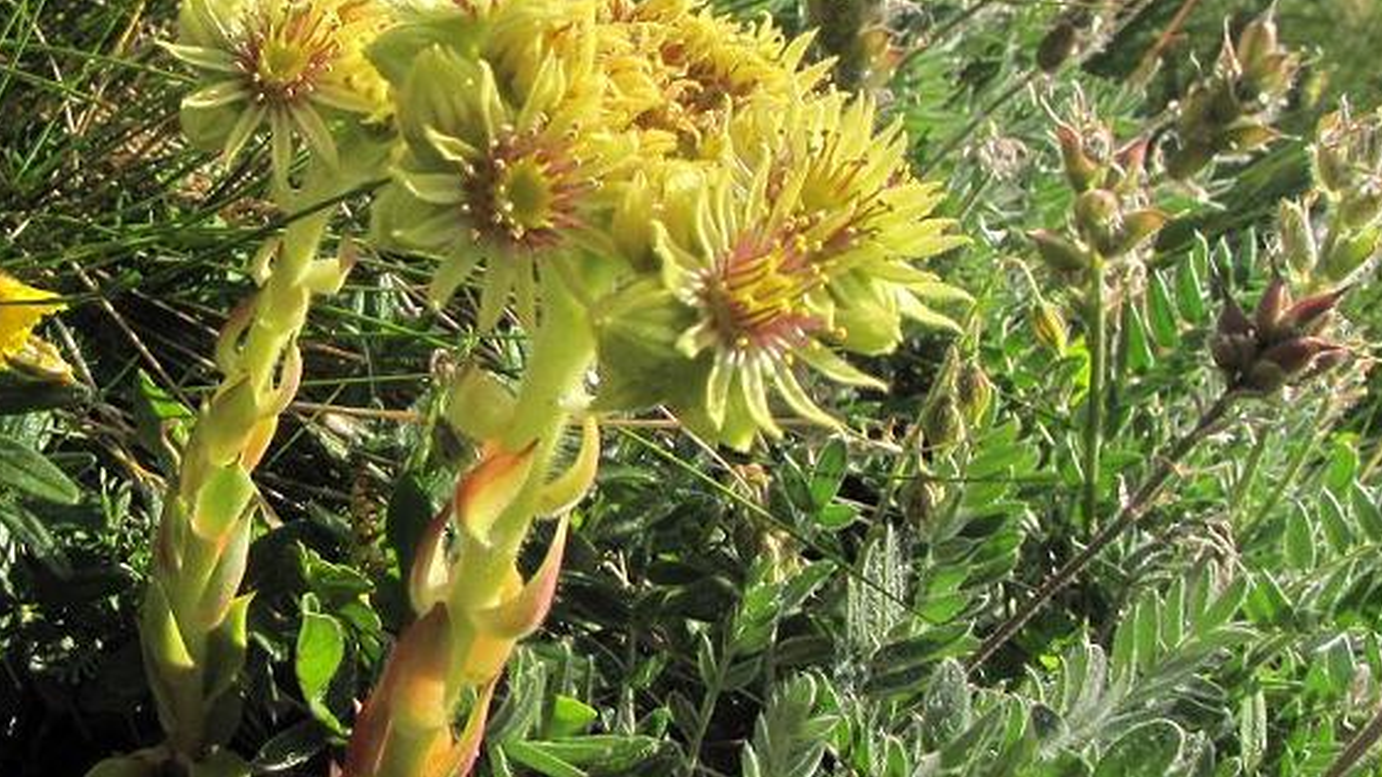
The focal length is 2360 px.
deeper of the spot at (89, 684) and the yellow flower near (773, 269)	The spot at (89, 684)
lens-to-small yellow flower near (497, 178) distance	0.203 meters
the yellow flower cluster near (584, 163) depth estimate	0.202 meters
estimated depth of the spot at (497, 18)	0.204 meters
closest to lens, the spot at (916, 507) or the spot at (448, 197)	The spot at (448, 197)
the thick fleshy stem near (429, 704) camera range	0.211 meters
